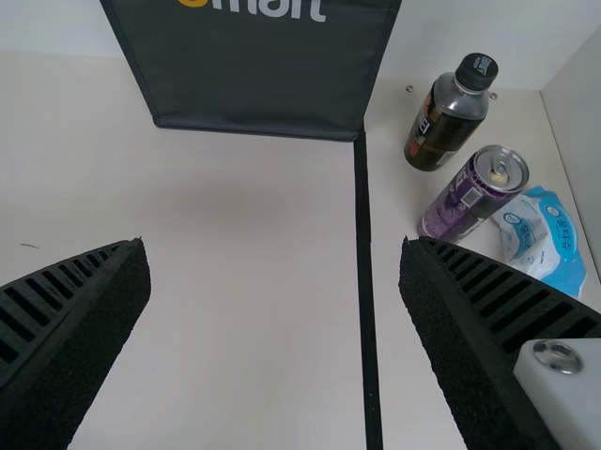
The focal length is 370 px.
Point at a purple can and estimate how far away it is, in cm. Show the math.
Pixel: (495, 173)
Opposite edges: (453, 178), (489, 215)
Size in pixels = √((489 − 453)² + (215 − 178)²) = 52 px
Physical size ≈ 5.2 cm
Distance from the camera = focal length × physical size ÷ size in pixels = 370 × 5.2 ÷ 52 = 37.0 cm
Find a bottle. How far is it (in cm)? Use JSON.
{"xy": [455, 105], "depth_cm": 42.1}
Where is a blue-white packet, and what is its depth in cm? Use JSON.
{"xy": [539, 239], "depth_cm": 42.7}
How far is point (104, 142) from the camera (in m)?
0.51
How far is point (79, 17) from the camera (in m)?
0.52
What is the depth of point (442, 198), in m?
0.42
